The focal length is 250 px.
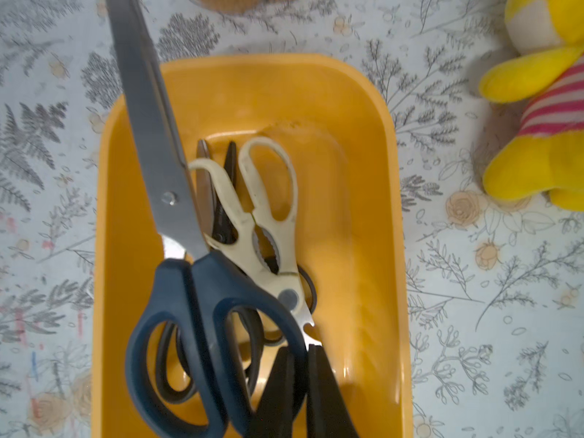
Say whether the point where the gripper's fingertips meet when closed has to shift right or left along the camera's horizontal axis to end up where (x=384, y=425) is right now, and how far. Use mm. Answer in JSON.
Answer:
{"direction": "right", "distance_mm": 49}

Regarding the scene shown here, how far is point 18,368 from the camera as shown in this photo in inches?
7.83

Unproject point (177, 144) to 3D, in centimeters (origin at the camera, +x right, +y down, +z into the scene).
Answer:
(-3.8, -2.4, 8.5)

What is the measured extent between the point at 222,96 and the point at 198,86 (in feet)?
0.05

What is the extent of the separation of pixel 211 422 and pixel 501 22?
1.057ft

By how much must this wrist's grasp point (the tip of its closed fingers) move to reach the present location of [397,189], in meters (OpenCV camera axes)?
(0.053, -0.065, 0.034)

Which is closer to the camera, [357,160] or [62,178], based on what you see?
[357,160]

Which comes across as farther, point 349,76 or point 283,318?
point 349,76

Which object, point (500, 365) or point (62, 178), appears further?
point (62, 178)

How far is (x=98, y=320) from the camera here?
0.13m

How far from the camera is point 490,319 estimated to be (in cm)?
18.4

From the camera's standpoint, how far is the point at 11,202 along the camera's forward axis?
0.684ft

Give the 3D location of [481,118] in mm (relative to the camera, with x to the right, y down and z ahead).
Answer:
(155, -77, 195)

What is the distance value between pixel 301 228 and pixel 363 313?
0.242 feet

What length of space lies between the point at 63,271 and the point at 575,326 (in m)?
0.40

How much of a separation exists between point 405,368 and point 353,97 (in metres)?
0.14

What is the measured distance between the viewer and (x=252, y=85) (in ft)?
0.51

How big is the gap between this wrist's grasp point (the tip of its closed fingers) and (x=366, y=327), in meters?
0.09

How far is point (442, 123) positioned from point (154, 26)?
0.833ft

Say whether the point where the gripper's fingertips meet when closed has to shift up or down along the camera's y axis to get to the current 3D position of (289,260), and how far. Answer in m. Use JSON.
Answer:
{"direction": "up", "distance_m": 0.024}

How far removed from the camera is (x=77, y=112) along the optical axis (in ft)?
0.69

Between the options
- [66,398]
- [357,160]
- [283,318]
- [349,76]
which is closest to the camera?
[283,318]

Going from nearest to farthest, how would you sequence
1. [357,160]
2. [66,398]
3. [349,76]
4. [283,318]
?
[283,318]
[349,76]
[357,160]
[66,398]

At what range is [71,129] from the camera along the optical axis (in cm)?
21.0

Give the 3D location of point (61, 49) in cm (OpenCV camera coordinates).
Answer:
(-19.6, -13.5, 21.5)

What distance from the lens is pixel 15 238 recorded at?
0.21 meters

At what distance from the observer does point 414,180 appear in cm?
19.4
